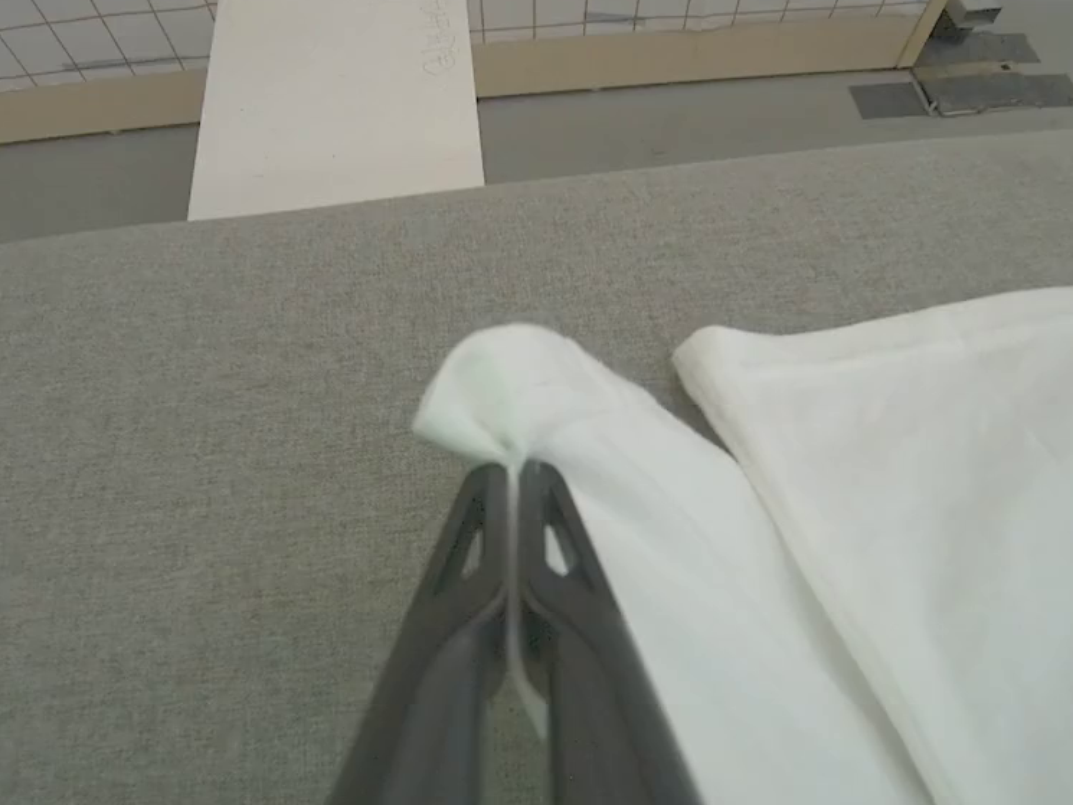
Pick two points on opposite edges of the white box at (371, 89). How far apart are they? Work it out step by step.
Physical size ≈ 22.5 cm
Edges: (204, 106), (475, 79)
Size in the image = √((475 − 204)² + (106 − 79)²) = 272 px
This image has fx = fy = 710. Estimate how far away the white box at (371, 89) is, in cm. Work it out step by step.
Distance from the camera = focal length × physical size ÷ size in the image = 710 × 22.5 ÷ 272 = 58.7 cm
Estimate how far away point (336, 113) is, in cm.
56.7
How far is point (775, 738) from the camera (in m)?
0.148
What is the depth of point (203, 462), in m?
0.193
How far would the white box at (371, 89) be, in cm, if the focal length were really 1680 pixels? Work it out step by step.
Distance from the camera = focal length × physical size ÷ size in the image = 1680 × 22.5 ÷ 272 = 139.0 cm
